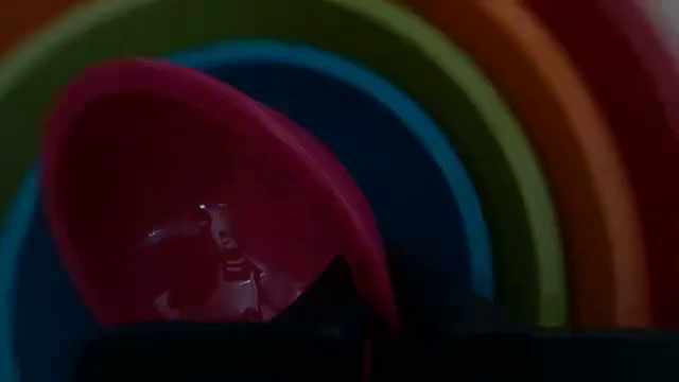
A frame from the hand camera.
If I'm looking through this camera, how far away is pixel (265,197)? No need to be exact. 125 mm
Along the viewing direction, how far away is the magenta pink bowl near (160,180)? No need to be exact. 122 mm
Depth estimate for pixel (309,89), please. No need to be exact. 130 mm
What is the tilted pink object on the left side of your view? A bowl
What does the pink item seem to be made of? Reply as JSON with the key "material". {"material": "plastic"}
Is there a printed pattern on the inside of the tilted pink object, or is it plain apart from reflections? It is plain, with only some shiny reflections showing on its inner surface.
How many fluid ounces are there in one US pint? There are 16 US fluid ounces in one US pint.
